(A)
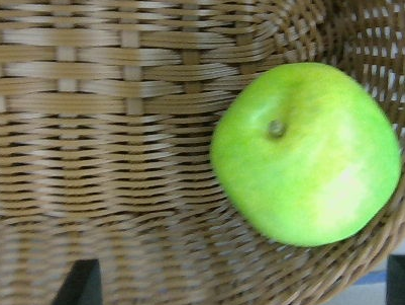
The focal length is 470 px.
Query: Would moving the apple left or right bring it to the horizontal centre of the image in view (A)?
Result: Left.
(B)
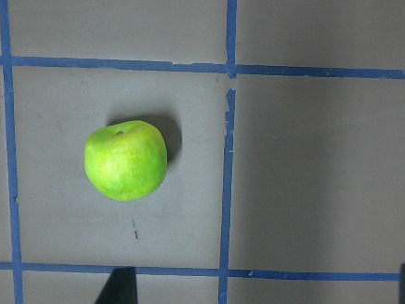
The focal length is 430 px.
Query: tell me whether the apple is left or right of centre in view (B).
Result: Left.
